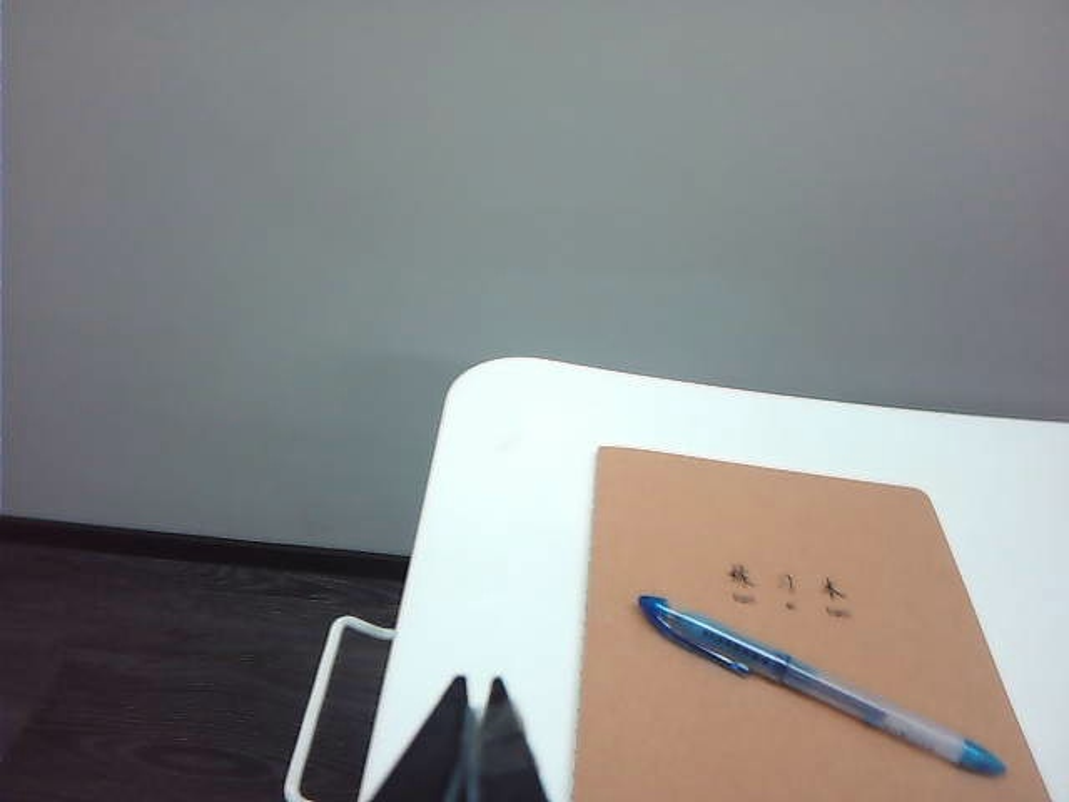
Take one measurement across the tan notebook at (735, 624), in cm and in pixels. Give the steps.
True size ≈ 18.1 cm
Endpoints: (587, 624), (977, 624)
Size in pixels = 977 - 587 = 390 px
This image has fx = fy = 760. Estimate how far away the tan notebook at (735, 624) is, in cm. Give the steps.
Distance from the camera = focal length × true size / size in pixels = 760 × 18.1 / 390 = 35.3 cm
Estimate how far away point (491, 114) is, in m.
0.725
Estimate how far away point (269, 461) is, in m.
1.048
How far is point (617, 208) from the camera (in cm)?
77.8
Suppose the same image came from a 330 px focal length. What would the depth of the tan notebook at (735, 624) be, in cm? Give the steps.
Distance from the camera = focal length × true size / size in pixels = 330 × 18.1 / 390 = 15.3 cm
